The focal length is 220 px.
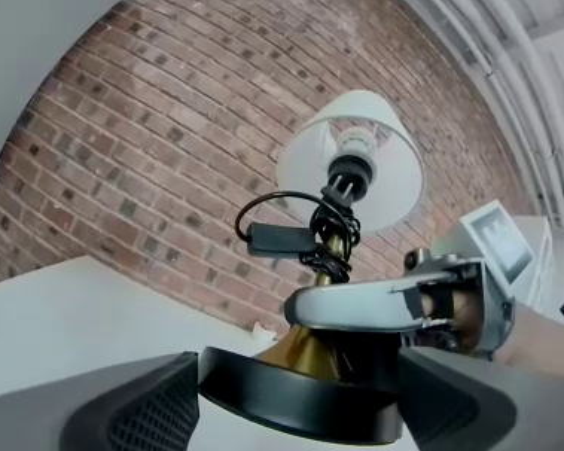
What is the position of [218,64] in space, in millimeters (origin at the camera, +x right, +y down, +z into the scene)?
(-202, -496, 616)

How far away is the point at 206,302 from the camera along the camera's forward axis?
2.028 ft

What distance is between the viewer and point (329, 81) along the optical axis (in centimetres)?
72.7

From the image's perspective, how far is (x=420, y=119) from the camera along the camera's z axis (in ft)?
2.842

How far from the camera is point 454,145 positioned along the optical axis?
3.114 feet

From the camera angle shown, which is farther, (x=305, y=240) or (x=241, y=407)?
(x=305, y=240)

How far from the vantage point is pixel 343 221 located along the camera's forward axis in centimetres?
18.8

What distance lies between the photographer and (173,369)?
0.061 metres

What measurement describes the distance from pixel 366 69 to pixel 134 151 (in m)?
0.872

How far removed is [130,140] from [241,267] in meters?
0.479

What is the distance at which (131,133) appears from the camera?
553mm

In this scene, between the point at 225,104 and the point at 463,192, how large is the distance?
1184 mm

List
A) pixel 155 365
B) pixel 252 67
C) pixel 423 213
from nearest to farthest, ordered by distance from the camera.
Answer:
pixel 155 365
pixel 252 67
pixel 423 213

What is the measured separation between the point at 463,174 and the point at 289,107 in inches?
38.64

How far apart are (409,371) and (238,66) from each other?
0.815 m

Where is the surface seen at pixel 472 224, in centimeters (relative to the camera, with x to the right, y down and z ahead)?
(13.1, -0.4, 12.5)

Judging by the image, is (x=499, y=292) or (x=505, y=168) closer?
(x=499, y=292)

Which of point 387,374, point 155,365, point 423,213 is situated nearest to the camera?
point 155,365

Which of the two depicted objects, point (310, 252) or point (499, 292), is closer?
point (499, 292)

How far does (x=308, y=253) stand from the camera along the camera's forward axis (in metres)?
0.172

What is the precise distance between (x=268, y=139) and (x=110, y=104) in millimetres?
475

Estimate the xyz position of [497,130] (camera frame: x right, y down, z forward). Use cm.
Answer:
(148.8, -71.5, 113.0)

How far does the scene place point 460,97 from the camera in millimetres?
979
